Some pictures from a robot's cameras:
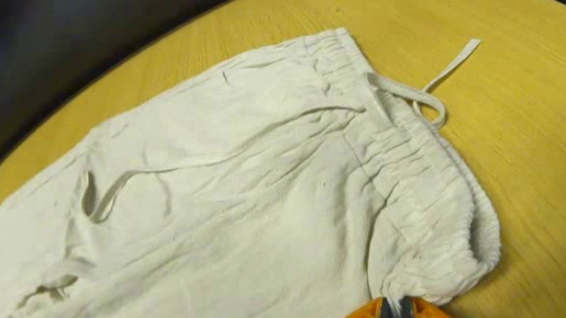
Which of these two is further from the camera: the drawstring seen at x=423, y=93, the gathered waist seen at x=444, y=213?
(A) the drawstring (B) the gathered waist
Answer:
A
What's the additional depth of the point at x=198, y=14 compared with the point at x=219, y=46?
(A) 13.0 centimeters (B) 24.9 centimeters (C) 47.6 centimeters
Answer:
A
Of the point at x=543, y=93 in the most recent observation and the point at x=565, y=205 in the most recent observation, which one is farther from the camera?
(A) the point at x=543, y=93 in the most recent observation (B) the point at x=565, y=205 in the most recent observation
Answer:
A
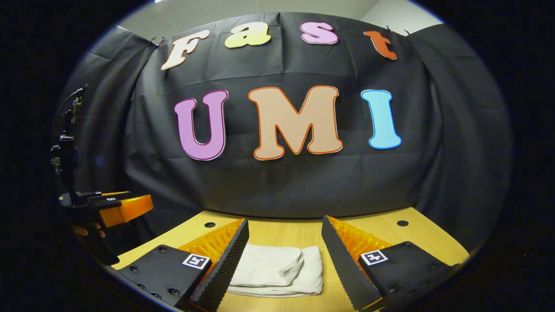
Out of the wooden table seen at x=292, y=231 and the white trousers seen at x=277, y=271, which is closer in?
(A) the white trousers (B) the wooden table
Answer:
A
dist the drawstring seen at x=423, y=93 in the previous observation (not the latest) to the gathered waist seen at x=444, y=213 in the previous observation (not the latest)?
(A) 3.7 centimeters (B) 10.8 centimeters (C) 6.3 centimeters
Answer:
B
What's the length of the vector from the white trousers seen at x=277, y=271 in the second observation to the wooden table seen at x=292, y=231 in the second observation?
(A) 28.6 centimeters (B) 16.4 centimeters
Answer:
A
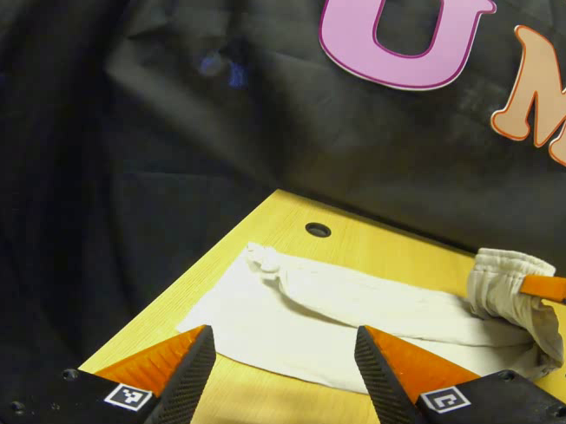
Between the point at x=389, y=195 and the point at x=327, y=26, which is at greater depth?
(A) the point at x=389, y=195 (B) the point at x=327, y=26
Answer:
A
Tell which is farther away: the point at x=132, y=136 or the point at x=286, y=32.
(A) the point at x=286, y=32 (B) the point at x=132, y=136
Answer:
B
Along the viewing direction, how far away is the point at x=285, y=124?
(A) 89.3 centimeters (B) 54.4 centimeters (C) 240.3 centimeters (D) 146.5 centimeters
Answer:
B
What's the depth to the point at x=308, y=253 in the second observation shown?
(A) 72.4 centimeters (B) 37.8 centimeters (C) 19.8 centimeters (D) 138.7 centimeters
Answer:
B
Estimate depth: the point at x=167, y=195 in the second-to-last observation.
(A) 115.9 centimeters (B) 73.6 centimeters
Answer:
B
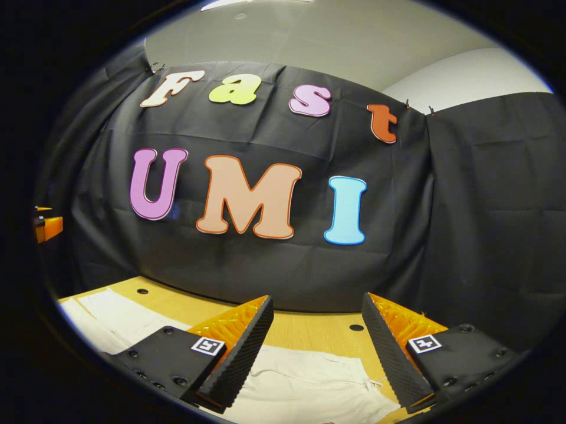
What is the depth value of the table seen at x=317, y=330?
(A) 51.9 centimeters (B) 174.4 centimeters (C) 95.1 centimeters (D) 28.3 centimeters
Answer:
A
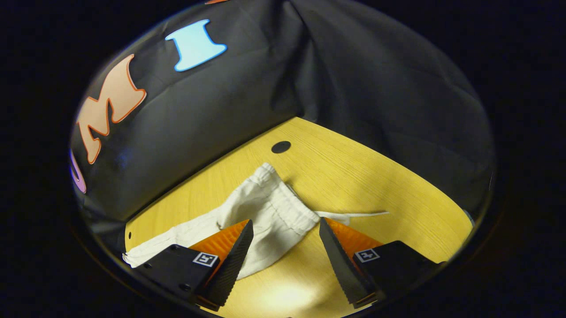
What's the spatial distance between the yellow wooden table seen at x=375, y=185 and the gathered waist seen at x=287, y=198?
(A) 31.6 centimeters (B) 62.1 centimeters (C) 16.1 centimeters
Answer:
C
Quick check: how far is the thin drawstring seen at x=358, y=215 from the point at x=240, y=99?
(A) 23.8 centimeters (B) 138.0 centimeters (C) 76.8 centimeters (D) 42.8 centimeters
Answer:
D
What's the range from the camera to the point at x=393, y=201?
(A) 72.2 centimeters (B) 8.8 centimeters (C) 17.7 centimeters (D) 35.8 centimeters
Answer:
C
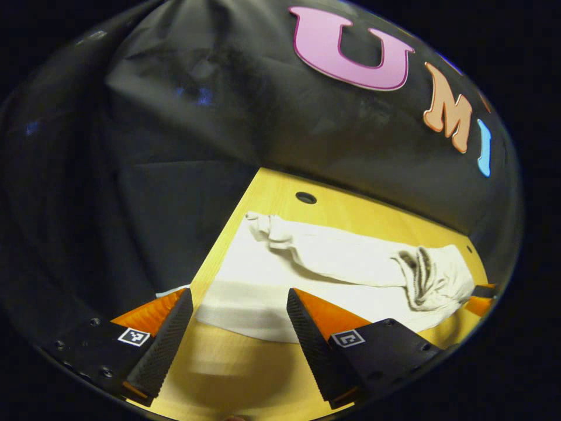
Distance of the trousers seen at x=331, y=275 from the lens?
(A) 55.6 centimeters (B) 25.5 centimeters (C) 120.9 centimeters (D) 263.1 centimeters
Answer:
B
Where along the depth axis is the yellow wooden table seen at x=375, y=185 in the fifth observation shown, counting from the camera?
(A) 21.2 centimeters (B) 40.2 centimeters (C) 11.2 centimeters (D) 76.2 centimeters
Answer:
A
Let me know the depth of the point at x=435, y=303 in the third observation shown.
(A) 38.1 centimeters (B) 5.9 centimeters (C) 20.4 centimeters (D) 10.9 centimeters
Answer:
A
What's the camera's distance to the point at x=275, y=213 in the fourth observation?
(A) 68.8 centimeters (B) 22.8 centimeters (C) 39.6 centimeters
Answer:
A
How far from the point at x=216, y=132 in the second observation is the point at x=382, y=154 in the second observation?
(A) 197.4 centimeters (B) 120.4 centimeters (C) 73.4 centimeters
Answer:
C
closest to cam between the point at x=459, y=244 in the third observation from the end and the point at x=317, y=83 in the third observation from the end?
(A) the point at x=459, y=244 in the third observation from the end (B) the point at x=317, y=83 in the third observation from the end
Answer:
A
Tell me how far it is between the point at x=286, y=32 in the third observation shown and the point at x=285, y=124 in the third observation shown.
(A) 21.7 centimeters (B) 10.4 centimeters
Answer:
A
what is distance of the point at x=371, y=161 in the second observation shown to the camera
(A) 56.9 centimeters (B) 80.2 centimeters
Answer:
A
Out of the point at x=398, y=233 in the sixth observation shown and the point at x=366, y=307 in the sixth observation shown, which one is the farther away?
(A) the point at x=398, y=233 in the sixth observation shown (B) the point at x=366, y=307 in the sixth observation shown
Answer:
A
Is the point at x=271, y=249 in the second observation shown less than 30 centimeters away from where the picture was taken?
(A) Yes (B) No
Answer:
B
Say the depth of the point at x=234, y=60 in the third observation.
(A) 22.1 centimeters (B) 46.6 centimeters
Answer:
B
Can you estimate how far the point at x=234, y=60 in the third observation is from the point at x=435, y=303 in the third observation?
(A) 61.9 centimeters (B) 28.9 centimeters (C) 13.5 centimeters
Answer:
A
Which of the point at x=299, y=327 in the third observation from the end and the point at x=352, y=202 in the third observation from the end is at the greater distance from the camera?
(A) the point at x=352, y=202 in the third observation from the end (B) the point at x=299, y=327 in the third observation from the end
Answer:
A
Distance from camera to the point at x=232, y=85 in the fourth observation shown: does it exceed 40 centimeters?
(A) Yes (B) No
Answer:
A
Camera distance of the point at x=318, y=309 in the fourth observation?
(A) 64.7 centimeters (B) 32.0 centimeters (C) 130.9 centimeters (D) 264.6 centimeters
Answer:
A
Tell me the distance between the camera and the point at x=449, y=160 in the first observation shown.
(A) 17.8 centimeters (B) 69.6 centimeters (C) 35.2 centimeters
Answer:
A
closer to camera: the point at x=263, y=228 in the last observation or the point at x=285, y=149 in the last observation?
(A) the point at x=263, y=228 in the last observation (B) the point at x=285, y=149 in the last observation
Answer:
A
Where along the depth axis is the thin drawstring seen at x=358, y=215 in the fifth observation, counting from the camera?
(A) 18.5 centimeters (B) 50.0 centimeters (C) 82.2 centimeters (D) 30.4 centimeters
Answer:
A
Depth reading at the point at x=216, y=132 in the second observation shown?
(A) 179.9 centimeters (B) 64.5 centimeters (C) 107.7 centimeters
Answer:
B
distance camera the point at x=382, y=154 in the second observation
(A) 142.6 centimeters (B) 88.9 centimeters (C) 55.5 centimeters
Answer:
C
